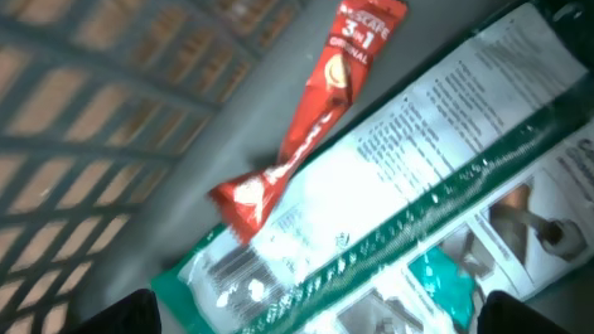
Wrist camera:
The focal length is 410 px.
Input: Does the point at (29,48) sit beyond the 0.05 m mark from the camera?
Output: yes
Input: How far into the scene is the point at (298,54), counting from the camera, in metres? Just the number.
Output: 0.225
Input: Straight-line distance, the point at (469,33) to the point at (326,270), in metres? Just the number.
Output: 0.147
Input: quick check: the point at (18,154) or the point at (326,270) closer to cam?
Output: point at (18,154)
Input: For this image, determine the depth of the point at (426,57). (in metres) Just the number.
Output: 0.214
Input: how far away is the point at (298,54) from the point at (29,48)
(in metres) Just the number.
Output: 0.137
Input: What's the length of the vector from the point at (18,154) to the point at (426,57), in metres? Just the number.
Output: 0.185
